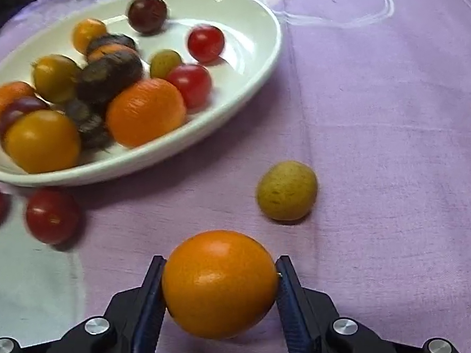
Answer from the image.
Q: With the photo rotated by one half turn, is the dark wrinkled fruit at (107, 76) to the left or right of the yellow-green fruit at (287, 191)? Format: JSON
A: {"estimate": "right"}
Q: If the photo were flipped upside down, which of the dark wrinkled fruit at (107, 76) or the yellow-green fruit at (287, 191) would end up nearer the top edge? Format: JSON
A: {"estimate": "the yellow-green fruit"}
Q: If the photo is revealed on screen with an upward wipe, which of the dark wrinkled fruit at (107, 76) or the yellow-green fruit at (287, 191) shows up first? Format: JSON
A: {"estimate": "the yellow-green fruit"}
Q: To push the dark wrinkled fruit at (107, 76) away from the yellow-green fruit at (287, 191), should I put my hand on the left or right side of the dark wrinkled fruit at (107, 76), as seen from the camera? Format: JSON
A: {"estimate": "right"}
